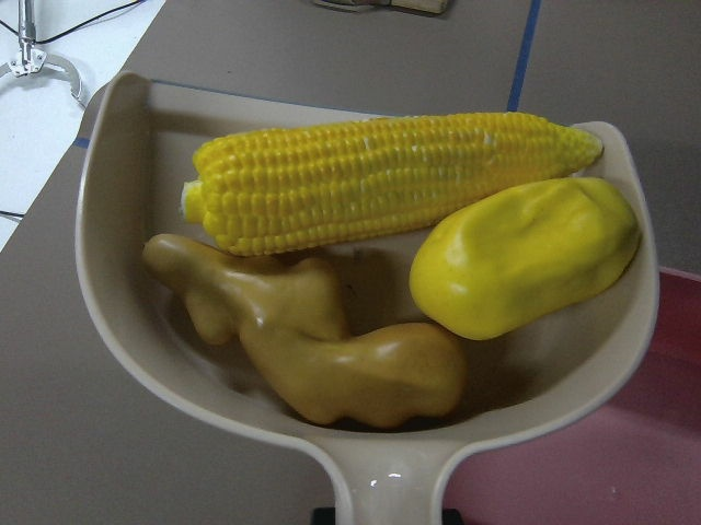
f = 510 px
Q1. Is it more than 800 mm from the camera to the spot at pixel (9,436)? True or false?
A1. False.

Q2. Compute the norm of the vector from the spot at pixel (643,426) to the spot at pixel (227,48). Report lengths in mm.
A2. About 510 mm.

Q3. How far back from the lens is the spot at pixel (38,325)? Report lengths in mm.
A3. About 411 mm.

